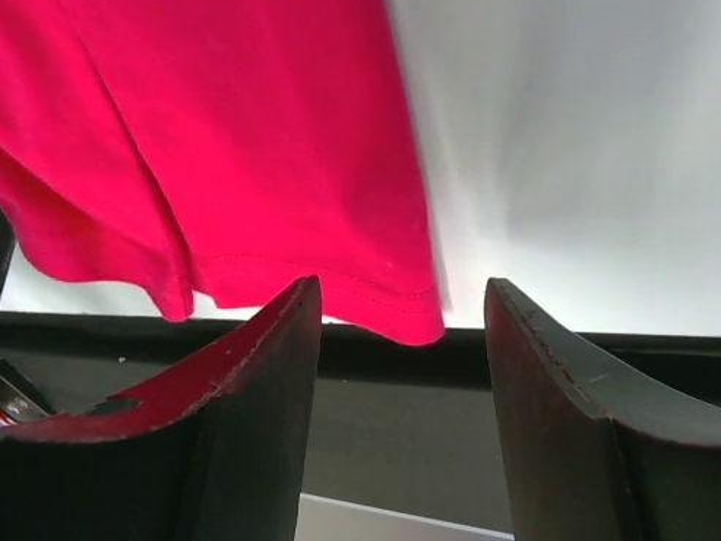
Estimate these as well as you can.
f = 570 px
If you measured from the camera, how much farther would the spot at pixel (186, 180) be than the spot at pixel (356, 51)? Depth difference is 52 mm.
Say how far the spot at pixel (303, 38) is from the spot at pixel (600, 130). Around 80 mm, point to point.
I'd like the distance from the camera to the spot at pixel (600, 130). It's 144 mm away.
So how far is the spot at pixel (217, 459) from the spot at pixel (186, 180)? approx 144 mm
What distance is there between the spot at pixel (348, 320) and the spot at pixel (356, 51)? That's roughly 100 mm.
From the camera's point of view, is the spot at pixel (217, 459) more than 40 mm away? Yes
Which is at a greater distance from the camera, the spot at pixel (348, 320) or the spot at pixel (714, 299)? The spot at pixel (348, 320) is deeper.
